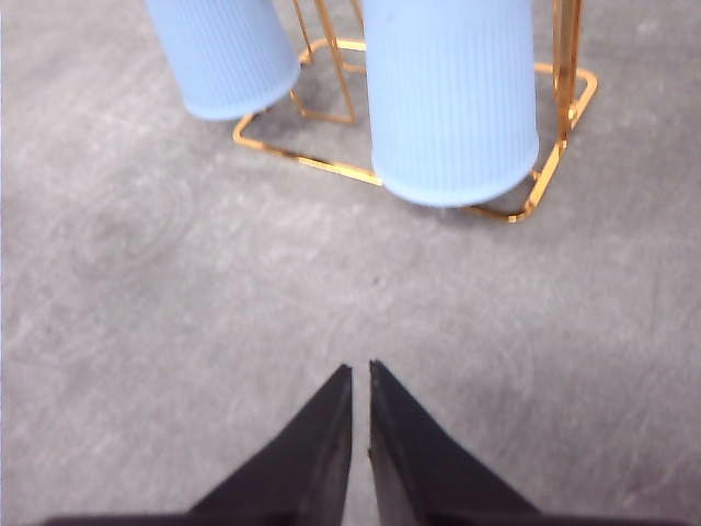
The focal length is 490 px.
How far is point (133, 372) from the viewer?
271 millimetres

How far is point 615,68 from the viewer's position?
317 mm

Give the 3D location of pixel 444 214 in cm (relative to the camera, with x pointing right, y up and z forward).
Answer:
(4.8, 2.7, 28.2)

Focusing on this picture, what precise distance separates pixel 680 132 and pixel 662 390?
15.4cm

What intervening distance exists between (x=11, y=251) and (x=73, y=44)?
1.016 feet

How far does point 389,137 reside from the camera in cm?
22.4

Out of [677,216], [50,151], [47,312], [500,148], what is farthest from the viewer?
[50,151]

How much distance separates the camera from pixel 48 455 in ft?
0.830

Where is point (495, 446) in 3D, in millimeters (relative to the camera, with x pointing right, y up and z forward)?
(56, -76, 204)

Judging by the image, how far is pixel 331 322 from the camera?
0.259 meters

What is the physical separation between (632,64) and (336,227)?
0.705 feet

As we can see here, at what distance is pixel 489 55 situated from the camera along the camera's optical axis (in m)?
0.190

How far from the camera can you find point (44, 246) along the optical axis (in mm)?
355

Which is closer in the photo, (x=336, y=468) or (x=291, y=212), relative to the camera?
(x=336, y=468)

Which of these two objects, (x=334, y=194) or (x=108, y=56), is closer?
(x=334, y=194)

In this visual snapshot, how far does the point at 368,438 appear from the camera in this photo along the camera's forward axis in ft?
0.717

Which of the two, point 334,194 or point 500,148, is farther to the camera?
point 334,194

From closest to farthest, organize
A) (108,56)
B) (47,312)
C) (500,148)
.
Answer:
1. (500,148)
2. (47,312)
3. (108,56)

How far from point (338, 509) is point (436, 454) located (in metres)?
0.028

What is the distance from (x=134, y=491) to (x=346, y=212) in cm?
18.2

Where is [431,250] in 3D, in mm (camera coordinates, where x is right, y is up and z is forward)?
(39, 6, 270)

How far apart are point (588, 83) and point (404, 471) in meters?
0.308

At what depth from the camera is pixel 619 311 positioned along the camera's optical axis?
0.224m
